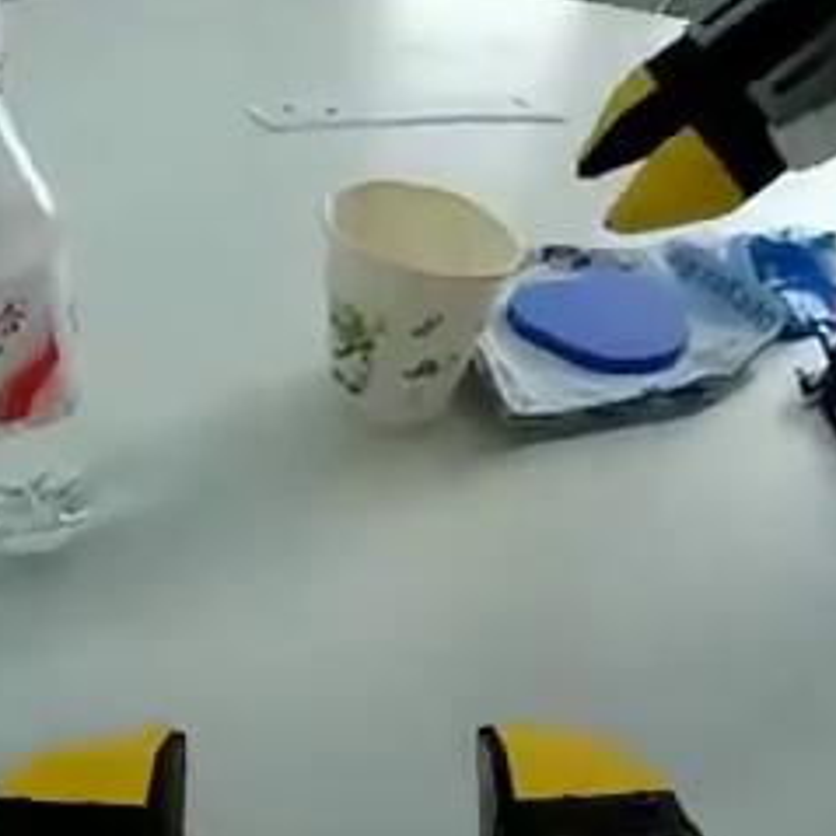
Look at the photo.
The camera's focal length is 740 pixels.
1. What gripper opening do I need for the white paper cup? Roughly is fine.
2 in.
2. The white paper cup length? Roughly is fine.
4 in.
